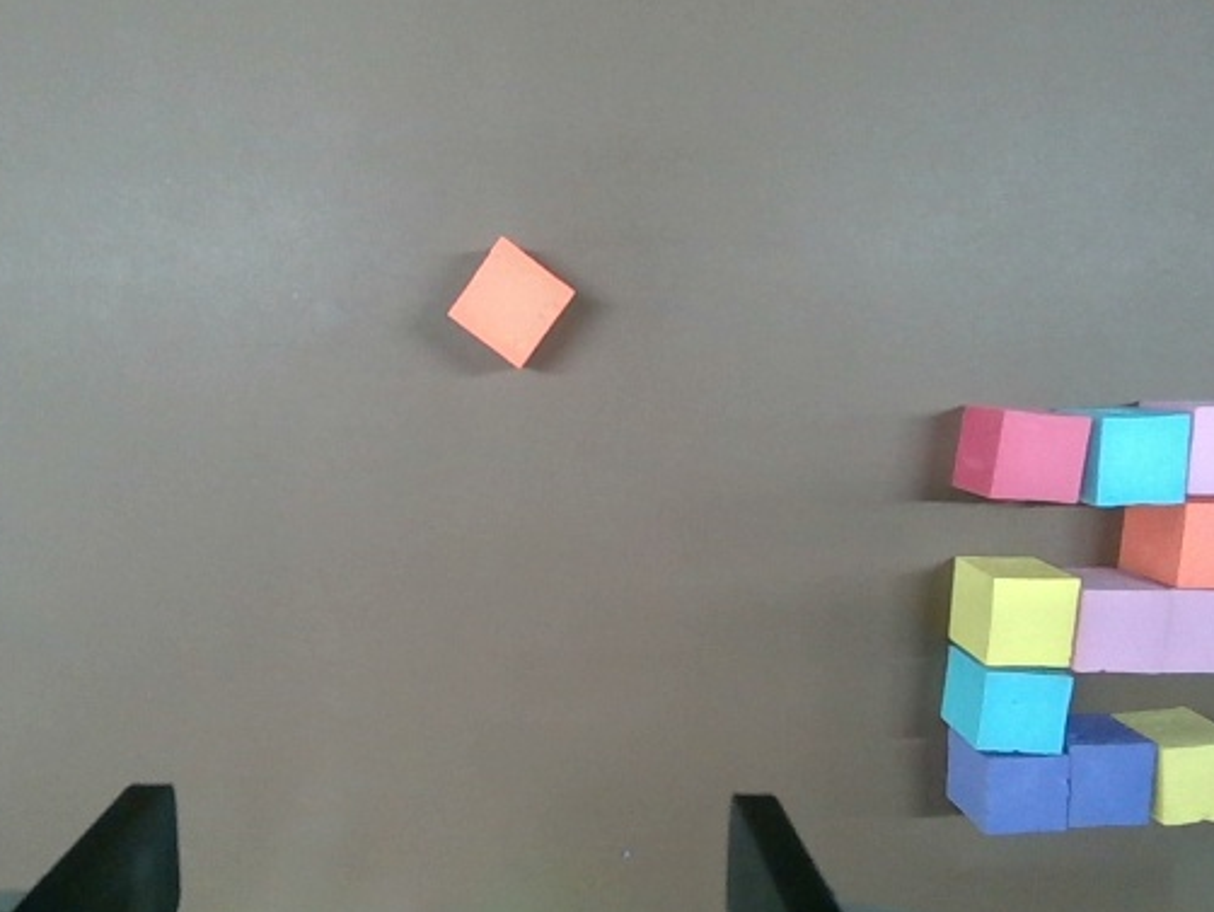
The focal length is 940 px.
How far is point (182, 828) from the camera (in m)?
0.736
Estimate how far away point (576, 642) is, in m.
0.708
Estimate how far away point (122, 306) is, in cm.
67.2
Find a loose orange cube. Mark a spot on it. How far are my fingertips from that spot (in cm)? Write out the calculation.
Where the fingertips would meet: pixel (454, 844), depth ≈ 16.4 cm
Loose orange cube: pixel (513, 301), depth ≈ 61.0 cm
Ahead = object depth − fingertip depth = 61.0 − 16.4 = 44.6 cm
Right of the fingertips ≈ 1.1 cm
Down from the fingertips ≈ -18.5 cm
Straight-line distance = √(ahead² + right² + down²) = √(44.6² + 1.1² + (-18.5)²) = 48.3 cm
